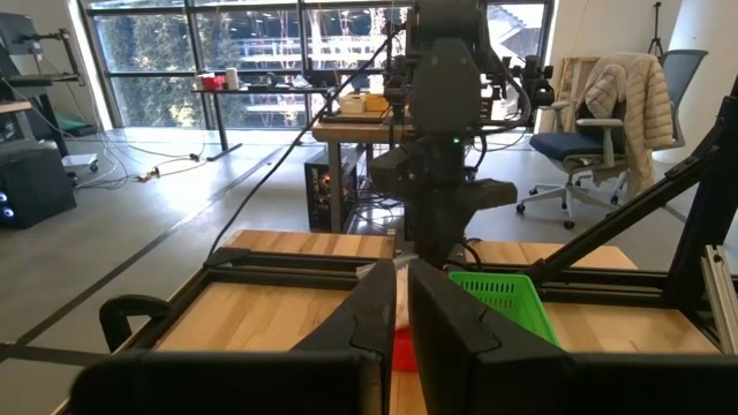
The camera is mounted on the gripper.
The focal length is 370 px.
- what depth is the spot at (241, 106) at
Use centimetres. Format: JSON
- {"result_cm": 472}
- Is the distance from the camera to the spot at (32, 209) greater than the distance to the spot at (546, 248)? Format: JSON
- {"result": true}
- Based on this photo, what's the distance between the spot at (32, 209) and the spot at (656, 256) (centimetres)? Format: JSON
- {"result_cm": 444}
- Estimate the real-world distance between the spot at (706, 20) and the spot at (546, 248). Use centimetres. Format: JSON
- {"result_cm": 399}
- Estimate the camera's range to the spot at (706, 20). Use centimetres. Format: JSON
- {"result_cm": 322}
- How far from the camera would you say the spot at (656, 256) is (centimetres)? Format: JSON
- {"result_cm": 226}
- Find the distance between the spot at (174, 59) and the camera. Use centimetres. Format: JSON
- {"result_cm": 458}
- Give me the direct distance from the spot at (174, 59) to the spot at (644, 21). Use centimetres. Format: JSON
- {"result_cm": 520}
